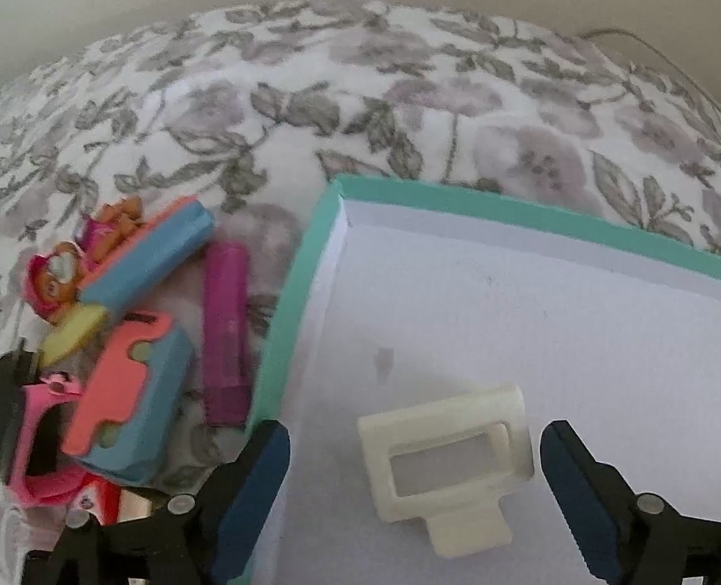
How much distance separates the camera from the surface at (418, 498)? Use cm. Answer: 10.3 centimeters
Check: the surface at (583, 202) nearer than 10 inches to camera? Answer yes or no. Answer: Yes
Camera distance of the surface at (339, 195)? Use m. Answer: 0.155 meters
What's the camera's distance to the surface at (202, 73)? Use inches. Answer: 10.2 inches
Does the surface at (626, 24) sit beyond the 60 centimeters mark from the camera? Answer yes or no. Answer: No
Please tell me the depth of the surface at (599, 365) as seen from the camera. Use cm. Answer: 13.7 centimeters
